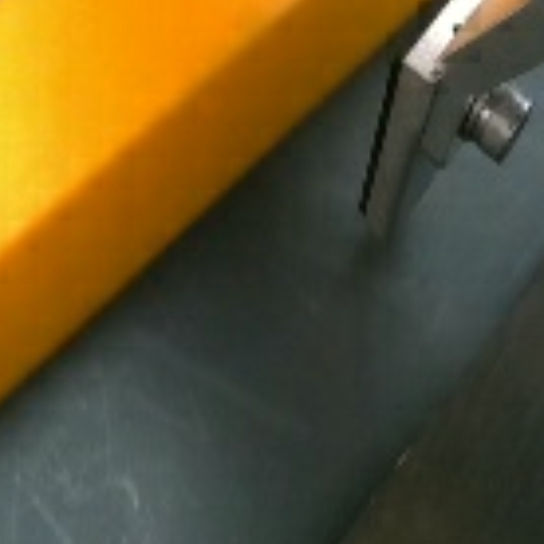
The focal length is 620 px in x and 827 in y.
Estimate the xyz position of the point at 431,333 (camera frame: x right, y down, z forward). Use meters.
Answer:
(0.034, 0.010, 0.138)

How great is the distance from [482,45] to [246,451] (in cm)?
7.1

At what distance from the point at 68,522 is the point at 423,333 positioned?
7.8 centimetres

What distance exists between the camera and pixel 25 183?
0.097m

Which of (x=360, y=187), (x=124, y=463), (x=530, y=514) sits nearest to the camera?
(x=530, y=514)

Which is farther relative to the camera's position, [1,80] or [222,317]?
[222,317]

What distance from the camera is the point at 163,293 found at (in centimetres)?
13.3

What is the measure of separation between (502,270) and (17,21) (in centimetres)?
11.1

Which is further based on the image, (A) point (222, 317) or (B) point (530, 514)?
(A) point (222, 317)

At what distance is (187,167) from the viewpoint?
11.8cm

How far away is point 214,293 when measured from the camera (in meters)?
0.135

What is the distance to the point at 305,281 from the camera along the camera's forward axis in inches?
5.44

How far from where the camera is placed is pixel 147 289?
0.133 meters

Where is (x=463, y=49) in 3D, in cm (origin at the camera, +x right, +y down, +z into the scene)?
(3.0, -2.7, 9.8)

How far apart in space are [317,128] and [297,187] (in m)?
0.014

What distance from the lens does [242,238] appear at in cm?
14.0

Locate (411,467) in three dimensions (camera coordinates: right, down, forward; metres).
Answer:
(0.025, 0.026, 0.116)

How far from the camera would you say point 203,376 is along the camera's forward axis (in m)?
0.128

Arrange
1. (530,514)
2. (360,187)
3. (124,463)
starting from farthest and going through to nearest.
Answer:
(360,187)
(124,463)
(530,514)

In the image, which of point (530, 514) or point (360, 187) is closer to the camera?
point (530, 514)

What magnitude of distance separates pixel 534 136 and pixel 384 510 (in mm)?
87

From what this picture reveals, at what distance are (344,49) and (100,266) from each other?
0.216 ft

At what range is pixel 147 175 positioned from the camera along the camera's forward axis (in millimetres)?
110
